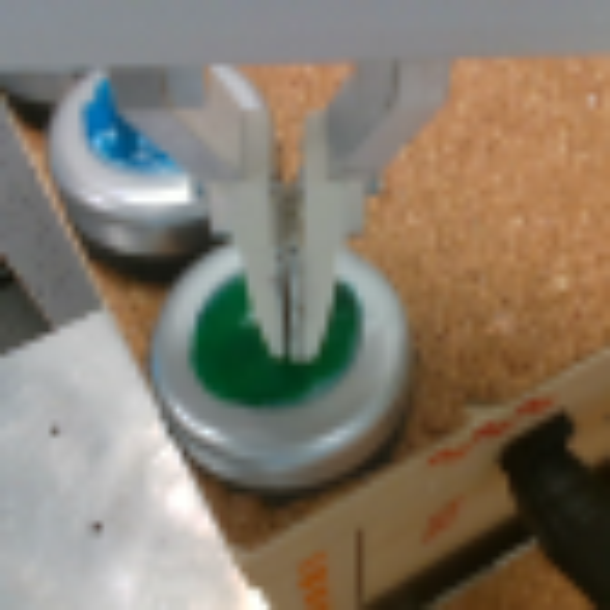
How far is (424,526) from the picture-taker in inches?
12.03

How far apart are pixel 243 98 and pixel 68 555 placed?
50.5cm

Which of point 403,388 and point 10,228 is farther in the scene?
point 10,228

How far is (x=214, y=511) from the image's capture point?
0.205 meters

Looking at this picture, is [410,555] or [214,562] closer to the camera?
[410,555]

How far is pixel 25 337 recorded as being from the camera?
5.163ft

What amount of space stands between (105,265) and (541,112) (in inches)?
6.29

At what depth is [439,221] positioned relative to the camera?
25.1 cm

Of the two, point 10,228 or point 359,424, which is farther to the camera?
point 10,228

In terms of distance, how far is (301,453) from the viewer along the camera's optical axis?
0.593ft

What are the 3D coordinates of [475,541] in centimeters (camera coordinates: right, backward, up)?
(8.8, -41.3, -12.7)

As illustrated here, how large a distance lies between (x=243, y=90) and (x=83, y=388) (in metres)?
0.518

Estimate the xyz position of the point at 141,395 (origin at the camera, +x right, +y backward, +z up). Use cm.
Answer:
(-15.4, -68.9, -8.1)

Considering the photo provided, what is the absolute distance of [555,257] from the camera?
24.1 centimetres

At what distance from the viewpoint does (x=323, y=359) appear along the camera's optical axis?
184 millimetres

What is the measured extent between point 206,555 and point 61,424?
0.583 ft

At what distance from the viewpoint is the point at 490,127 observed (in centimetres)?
27.1

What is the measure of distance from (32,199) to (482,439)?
3.766 ft

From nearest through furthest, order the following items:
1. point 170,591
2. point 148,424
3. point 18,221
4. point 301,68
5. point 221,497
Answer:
point 221,497 → point 301,68 → point 170,591 → point 148,424 → point 18,221

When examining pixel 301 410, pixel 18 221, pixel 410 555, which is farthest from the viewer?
pixel 18 221

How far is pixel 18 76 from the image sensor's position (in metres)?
0.255

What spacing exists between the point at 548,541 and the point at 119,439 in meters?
0.481

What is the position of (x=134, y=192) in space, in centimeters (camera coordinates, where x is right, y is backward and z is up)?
(-4.9, -21.2, 3.2)
